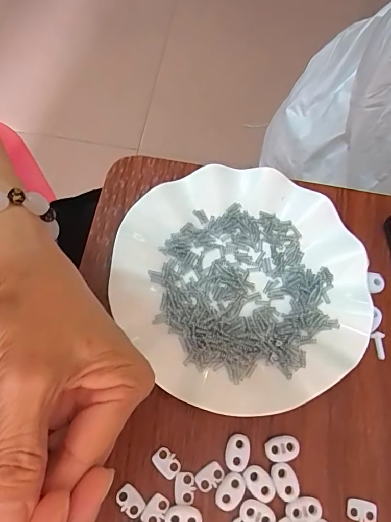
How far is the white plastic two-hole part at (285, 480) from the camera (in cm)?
25.8
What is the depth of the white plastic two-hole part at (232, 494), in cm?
25.5
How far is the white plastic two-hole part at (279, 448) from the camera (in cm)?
26.6
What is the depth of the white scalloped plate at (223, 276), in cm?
30.1
